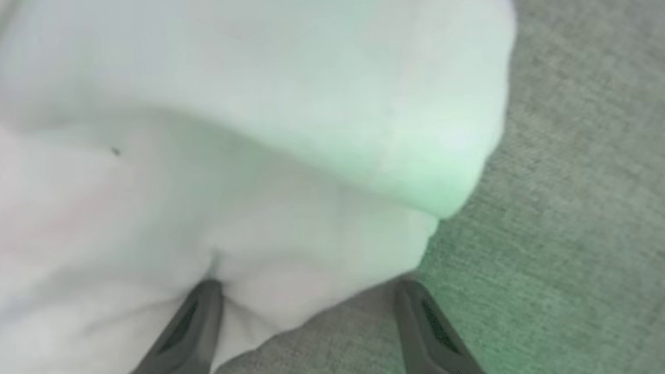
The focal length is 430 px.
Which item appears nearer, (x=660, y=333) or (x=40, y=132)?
(x=40, y=132)

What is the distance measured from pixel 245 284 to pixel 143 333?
25mm

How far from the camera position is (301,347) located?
94 millimetres

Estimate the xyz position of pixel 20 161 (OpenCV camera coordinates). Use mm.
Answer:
(-61, -5, 79)

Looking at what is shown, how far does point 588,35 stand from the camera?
0.322 ft

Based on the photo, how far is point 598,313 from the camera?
0.337ft

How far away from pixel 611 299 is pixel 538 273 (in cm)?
2.0

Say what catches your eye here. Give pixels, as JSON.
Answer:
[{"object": "white sleeve", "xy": [228, 81]}]

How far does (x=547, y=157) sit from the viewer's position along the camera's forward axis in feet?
0.32

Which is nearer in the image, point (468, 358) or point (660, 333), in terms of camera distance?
point (468, 358)

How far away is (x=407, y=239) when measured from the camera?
0.08 metres

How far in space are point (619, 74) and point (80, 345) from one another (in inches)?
5.11

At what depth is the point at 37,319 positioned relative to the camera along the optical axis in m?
0.08

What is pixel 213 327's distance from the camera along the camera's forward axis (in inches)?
3.34

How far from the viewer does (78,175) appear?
3.14 inches

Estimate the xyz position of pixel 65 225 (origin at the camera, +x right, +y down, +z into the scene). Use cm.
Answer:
(-5.2, 0.7, 8.0)

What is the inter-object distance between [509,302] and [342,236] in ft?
0.15
